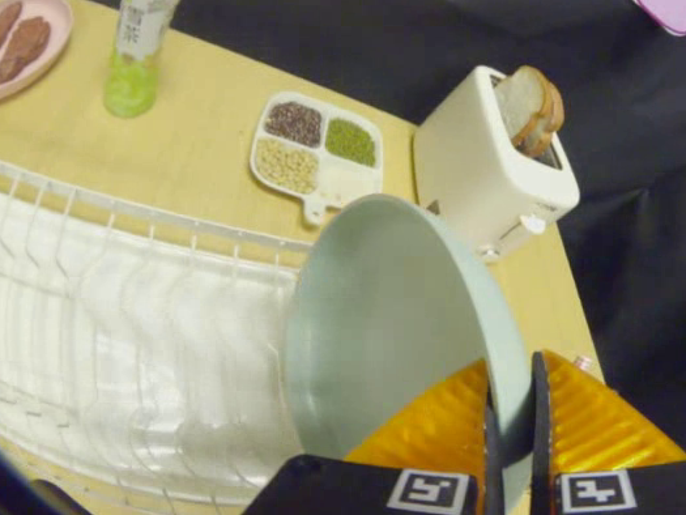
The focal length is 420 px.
Input: Distance of the wooden table at [194, 131] from the lens?
[a] 44.2 cm
[b] 13.1 cm
[c] 24.1 cm
[d] 81.2 cm
Output: a
Input: Say the depth of the white toaster at [489, 164].
[a] 38.0 cm
[b] 13.0 cm
[c] 22.2 cm
Output: a
Input: Measure the straight-line distance from the spot at pixel [272, 127] to the wooden table at [194, 131].
[a] 6.1 cm
[b] 16.1 cm
[c] 9.9 cm
[d] 3.7 cm
Output: c
